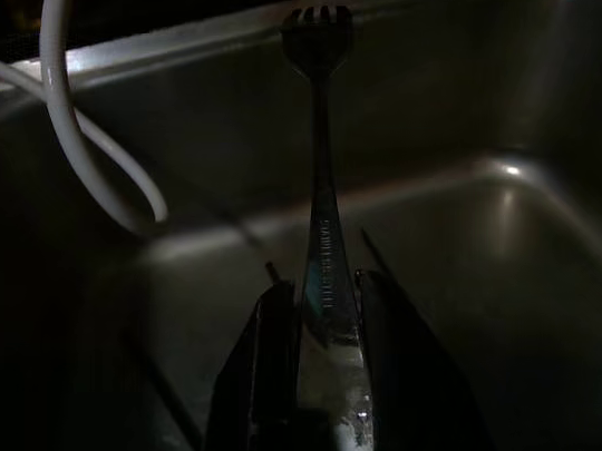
<question>Please report the distance between the lens and the spot at pixel (126,272).
[a] 39.4 cm [b] 65.6 cm</question>
<answer>[a] 39.4 cm</answer>
<question>How much extra depth does the spot at pixel (177,58) have over the spot at pixel (333,54)?
[a] 7.6 cm [b] 1.7 cm [c] 16.0 cm [d] 3.6 cm</question>
<answer>[a] 7.6 cm</answer>
<question>Camera-to-fork located at (321,223) range?
[a] 21.5 cm [b] 11.7 cm [c] 6.3 cm [d] 39.6 cm</question>
<answer>[b] 11.7 cm</answer>
